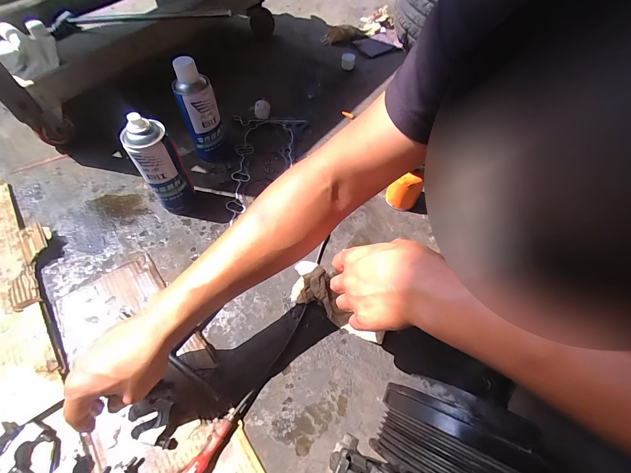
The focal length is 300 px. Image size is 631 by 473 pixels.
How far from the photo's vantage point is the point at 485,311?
0.209 metres

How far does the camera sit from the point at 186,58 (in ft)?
1.619

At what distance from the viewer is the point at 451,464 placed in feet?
0.507

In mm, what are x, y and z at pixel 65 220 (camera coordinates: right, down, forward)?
(-457, -30, 551)

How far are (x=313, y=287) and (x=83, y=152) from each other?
23.95 inches

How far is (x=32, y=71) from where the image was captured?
644 millimetres

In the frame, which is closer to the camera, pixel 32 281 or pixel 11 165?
pixel 32 281

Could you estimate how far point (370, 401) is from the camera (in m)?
0.412

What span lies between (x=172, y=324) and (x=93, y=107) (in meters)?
0.585

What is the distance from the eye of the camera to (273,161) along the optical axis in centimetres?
65.2

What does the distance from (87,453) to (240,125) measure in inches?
24.84

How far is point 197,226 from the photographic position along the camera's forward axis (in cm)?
55.3

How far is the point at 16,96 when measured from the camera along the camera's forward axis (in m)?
0.531

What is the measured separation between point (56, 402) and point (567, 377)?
0.540 m

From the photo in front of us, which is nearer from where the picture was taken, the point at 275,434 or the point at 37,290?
the point at 275,434

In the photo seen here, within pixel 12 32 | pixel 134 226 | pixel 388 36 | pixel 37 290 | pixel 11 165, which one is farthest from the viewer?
pixel 388 36

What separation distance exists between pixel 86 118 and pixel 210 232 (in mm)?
396

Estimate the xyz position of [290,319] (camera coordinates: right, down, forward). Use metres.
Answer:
(-0.039, 0.128, 0.462)

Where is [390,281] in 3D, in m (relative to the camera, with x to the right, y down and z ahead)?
(0.065, 0.039, 0.259)

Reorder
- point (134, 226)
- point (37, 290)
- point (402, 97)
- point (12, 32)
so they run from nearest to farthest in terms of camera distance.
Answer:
point (402, 97) → point (37, 290) → point (134, 226) → point (12, 32)

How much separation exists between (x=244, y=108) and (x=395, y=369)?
2.324ft

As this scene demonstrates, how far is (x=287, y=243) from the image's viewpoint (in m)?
0.322

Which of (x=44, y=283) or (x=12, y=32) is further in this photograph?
(x=12, y=32)
